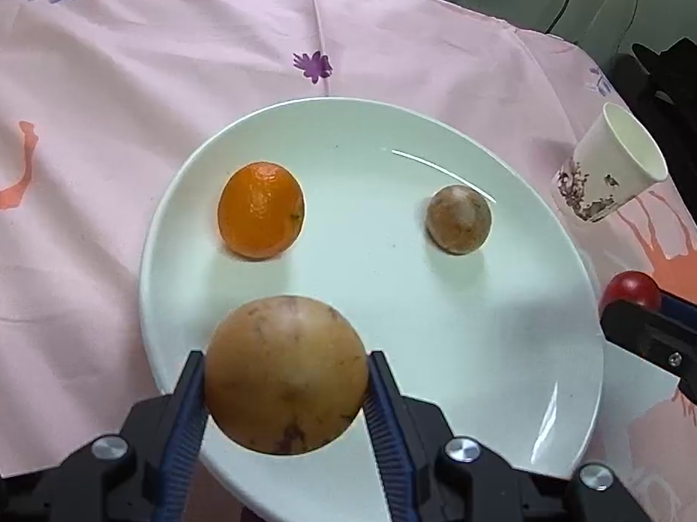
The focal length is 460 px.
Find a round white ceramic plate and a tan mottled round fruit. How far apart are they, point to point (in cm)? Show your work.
Round white ceramic plate: at (494, 335), depth ≈ 24.2 cm
Tan mottled round fruit: at (286, 362), depth ≈ 10.3 cm
Difference in the image plane ≈ 12.3 cm
Depth difference = 24.2 − 10.3 = 13.9 cm
Straight-line distance = √(difference in the image plane² + depth difference²) = √(12.3² + 13.9²) = 18.6 cm
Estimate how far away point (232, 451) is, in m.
0.17
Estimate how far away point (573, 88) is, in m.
0.42
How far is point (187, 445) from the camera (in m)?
0.09
